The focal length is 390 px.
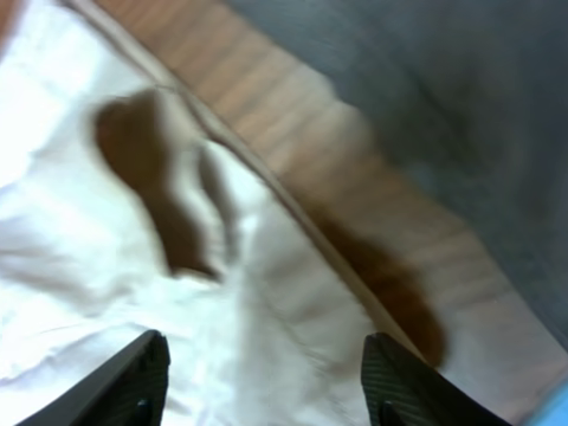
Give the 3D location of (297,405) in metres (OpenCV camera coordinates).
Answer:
(0.006, 0.090, 0.180)

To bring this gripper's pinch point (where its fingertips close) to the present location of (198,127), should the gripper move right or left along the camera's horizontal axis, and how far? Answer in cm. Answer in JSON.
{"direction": "left", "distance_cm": 2.9}

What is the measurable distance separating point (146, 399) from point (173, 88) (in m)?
0.114

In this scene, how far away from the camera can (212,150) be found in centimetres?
15.4

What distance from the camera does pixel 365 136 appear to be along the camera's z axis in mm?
137

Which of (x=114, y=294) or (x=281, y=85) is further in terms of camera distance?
(x=114, y=294)

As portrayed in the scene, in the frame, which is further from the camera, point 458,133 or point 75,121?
point 75,121

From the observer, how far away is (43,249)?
195 millimetres

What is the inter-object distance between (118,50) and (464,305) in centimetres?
16.8

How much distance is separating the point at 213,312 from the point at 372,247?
7.9cm

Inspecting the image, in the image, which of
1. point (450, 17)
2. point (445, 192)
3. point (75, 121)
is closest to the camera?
point (450, 17)

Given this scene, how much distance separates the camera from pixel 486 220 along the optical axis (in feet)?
0.434

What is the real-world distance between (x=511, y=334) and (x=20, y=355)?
259 mm

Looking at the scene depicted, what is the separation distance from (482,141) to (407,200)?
0.101 feet

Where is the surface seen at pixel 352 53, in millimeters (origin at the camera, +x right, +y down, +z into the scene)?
(22, -51, 123)

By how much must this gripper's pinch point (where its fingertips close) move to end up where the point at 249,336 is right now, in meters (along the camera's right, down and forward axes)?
(-0.011, 0.022, 0.081)

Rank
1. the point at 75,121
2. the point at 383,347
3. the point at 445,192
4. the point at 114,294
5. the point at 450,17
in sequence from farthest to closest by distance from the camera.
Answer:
1. the point at 114,294
2. the point at 75,121
3. the point at 445,192
4. the point at 450,17
5. the point at 383,347

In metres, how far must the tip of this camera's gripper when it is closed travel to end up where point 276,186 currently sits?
0.073

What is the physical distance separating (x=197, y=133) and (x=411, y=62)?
82 mm

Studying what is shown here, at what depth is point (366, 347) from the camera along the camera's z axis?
3.75 inches

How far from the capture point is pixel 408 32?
4.55 inches

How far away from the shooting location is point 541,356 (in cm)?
14.8

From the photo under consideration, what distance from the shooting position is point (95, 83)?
0.157 metres

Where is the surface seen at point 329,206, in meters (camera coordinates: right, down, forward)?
(0.017, -0.002, 0.149)

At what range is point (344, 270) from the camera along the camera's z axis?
0.155m

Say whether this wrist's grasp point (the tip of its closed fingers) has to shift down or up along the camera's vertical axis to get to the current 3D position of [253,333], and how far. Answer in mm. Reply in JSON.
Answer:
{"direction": "down", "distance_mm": 20}
